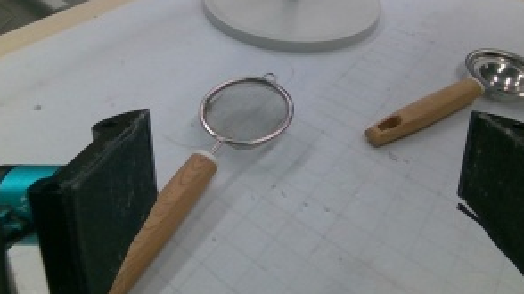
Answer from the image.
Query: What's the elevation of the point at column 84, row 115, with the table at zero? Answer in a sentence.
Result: It's 0.0 cm up.
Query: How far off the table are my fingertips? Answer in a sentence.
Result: The drop is 13.5 cm.
